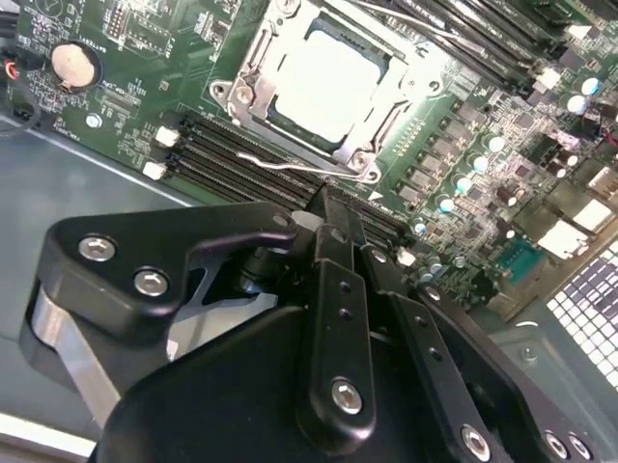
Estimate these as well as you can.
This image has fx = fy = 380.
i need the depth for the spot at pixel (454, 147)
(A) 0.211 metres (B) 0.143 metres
A
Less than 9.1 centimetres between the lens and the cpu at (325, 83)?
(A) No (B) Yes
A
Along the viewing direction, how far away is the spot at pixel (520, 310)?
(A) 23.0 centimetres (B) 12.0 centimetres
A
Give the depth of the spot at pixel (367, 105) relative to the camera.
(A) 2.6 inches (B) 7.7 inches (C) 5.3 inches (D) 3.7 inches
B
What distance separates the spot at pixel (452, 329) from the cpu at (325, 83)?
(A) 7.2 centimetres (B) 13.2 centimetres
B
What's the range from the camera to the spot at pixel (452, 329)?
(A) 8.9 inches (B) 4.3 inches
B
